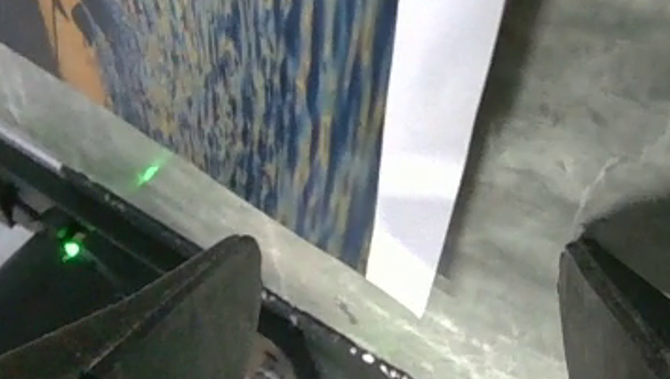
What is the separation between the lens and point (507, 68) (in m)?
0.122

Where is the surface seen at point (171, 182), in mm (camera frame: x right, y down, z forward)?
(-50, -2, 265)

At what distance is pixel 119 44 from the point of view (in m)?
0.205

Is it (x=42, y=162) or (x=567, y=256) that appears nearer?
(x=567, y=256)

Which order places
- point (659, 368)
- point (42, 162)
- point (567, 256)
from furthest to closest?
point (42, 162)
point (567, 256)
point (659, 368)

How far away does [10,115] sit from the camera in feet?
1.070

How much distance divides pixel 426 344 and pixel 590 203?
0.350 feet

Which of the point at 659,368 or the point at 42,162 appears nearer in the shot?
the point at 659,368

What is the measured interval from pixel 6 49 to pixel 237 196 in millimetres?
95

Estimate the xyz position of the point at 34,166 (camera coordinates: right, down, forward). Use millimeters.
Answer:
(-119, -10, 346)

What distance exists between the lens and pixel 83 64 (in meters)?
0.232

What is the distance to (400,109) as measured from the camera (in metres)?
0.146

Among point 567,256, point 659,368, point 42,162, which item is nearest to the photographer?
point 659,368

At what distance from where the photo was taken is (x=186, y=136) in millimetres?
222

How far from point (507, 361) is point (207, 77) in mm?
101

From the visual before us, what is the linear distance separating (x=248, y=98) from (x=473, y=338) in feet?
0.277

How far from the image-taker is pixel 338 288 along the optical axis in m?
0.242

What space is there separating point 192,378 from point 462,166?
0.204 ft

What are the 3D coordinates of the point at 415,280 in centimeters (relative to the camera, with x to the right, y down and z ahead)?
(2.1, 2.2, 20.2)

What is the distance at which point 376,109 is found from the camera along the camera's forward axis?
151 mm

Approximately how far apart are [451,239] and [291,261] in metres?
0.085

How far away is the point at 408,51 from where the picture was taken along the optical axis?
0.131m
